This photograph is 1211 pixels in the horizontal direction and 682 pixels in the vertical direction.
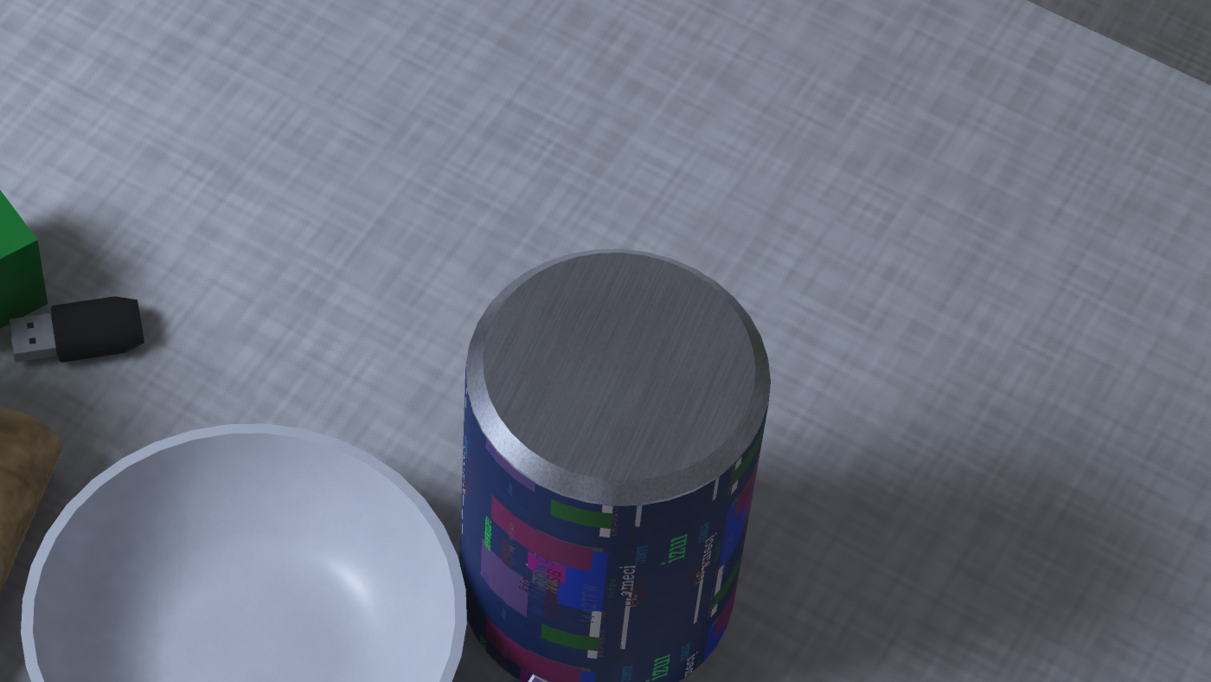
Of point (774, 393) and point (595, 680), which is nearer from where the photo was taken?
point (595, 680)

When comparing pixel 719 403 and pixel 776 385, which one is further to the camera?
pixel 776 385

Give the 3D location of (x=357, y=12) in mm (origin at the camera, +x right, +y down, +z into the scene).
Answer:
(-75, -99, 979)

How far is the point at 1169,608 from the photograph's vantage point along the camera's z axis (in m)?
0.88

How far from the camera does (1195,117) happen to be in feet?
3.19

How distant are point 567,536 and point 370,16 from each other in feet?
0.83

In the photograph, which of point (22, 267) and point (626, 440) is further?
point (22, 267)

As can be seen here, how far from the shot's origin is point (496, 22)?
980 mm

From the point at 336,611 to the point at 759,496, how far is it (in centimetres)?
12.2

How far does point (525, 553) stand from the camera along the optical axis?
0.80m

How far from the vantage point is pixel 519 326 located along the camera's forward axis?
2.576 feet

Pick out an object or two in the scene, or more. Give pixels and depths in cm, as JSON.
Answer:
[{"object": "plug", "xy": [79, 331], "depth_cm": 89.9}]

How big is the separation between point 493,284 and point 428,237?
25mm

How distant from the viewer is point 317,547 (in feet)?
2.84

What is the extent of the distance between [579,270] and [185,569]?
0.484 ft

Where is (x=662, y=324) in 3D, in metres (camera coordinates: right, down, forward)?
(0.014, -0.004, 0.788)

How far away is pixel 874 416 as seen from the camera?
90.7 centimetres

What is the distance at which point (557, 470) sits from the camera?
30.07 inches
